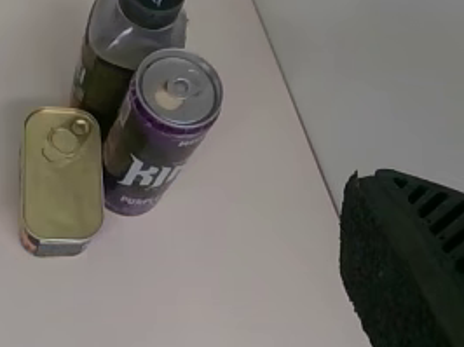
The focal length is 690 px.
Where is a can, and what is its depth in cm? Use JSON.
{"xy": [175, 100], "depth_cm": 40.8}
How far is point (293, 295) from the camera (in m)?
0.537
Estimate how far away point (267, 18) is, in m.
0.639
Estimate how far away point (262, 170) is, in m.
0.579
